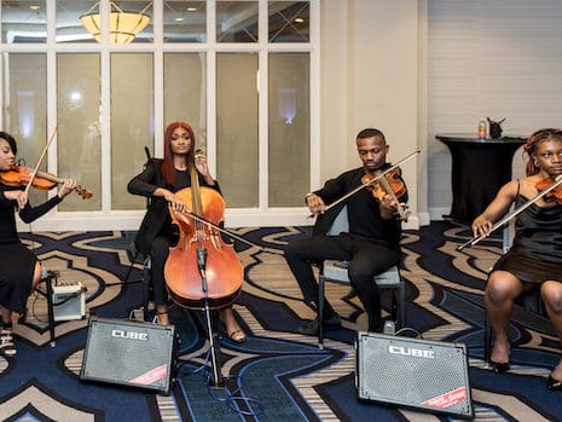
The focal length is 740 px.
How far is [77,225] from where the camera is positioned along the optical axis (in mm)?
7780

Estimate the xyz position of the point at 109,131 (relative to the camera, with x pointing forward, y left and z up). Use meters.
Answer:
(7.90, 1.82, 0.85)

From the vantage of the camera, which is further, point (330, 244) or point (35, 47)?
point (35, 47)

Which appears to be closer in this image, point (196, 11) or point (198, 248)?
point (198, 248)

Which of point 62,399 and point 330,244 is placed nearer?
point 62,399

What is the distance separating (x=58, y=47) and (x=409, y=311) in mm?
5042

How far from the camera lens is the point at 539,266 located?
134 inches

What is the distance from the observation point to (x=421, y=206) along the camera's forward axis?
26.5 ft

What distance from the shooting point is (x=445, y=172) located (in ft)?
27.4

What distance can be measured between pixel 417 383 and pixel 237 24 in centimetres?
578

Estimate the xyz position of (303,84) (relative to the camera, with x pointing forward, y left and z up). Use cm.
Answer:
(810, -25, 138)

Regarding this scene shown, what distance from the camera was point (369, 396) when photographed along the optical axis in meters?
3.01

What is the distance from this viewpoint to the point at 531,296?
11.1 ft

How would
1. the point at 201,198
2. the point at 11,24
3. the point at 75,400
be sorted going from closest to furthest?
the point at 75,400 → the point at 201,198 → the point at 11,24

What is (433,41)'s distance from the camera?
8.16 meters

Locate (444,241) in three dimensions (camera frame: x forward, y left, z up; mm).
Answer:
(7052, -1556, -288)

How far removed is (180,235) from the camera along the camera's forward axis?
373 cm

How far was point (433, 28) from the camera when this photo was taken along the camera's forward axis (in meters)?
8.15

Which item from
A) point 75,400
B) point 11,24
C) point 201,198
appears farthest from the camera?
point 11,24

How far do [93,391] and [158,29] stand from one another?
5416 mm

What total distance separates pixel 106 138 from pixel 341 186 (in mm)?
4312

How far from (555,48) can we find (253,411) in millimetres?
6880

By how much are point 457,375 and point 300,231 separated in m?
4.78
